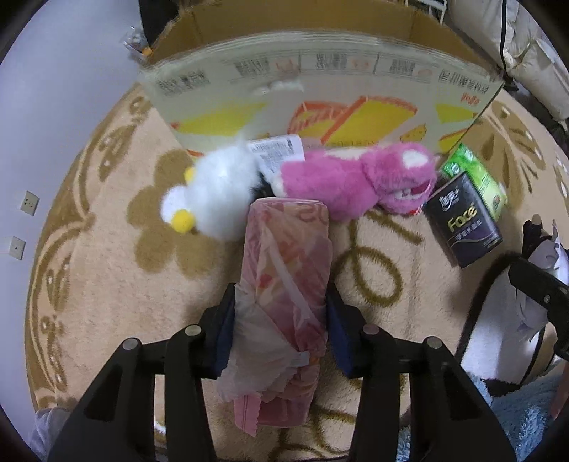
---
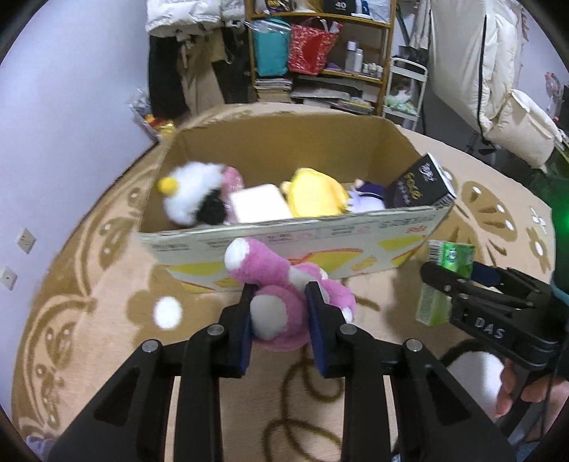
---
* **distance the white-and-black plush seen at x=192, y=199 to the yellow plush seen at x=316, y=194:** 4.9 inches
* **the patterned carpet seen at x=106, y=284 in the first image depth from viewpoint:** 5.7 inches
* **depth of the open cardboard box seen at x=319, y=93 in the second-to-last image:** 4.1 inches
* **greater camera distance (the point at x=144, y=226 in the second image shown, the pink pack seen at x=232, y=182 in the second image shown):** the pink pack seen at x=232, y=182 in the second image shown
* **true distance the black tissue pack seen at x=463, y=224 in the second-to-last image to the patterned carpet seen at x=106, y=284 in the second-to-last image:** 11.7 inches
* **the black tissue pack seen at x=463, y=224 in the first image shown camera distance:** 4.9 inches
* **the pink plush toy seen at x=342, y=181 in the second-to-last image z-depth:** 4.7 inches
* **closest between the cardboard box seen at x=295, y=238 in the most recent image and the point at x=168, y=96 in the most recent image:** the cardboard box seen at x=295, y=238 in the most recent image
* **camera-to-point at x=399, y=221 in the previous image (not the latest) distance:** 6.1 inches
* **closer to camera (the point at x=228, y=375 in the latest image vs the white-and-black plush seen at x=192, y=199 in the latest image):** the point at x=228, y=375 in the latest image
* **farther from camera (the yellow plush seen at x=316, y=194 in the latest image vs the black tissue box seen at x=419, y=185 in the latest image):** the yellow plush
